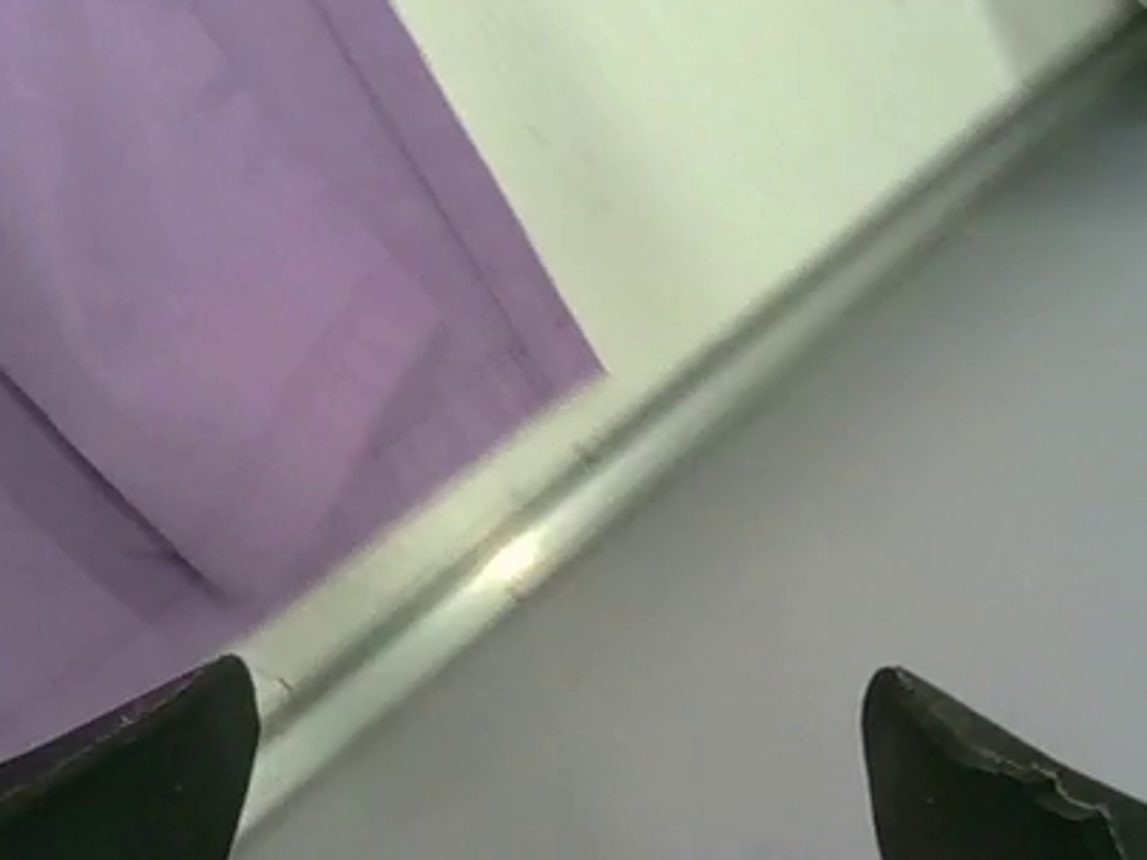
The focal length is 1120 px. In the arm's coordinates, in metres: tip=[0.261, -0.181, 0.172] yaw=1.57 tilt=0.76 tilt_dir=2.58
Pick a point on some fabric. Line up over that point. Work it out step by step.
Fabric: pixel (120, 282)
Spot straight below the gripper: (304, 488)
Error right in the image ≈ -0.040 m
Error up in the image ≈ 0.052 m
Image right, in the arm's axes = (cos(yaw), sin(yaw)) = (cos(1.57), sin(1.57)) = (0.001, 1.000)
Image up, in the arm's axes = (-sin(yaw), cos(yaw)) = (-1.000, 0.001)
Move = error right × image right + error up × image up = -0.040 × (0.001, 1.000) + 0.052 × (-1.000, 0.001) = (-0.052, -0.040) m
Target = tip + move = (0.261, -0.181) + (-0.052, -0.040) = (0.209, -0.221) m
Length of the move = √((-0.052)² + (-0.040)²) = 0.066 m
Already lined up (within 0.02 m)? 0.066 ≥ 0.02, so no
